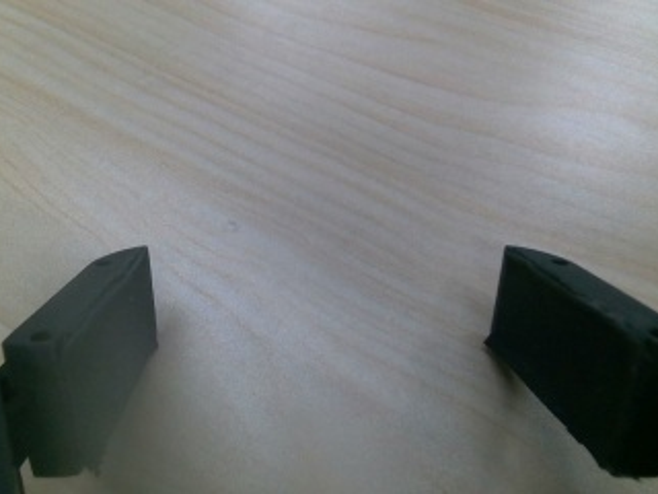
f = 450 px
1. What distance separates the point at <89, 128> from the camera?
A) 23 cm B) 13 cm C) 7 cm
B
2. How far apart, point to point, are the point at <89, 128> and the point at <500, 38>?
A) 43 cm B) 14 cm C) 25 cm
B
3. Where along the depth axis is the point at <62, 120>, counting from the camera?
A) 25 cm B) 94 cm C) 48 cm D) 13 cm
D
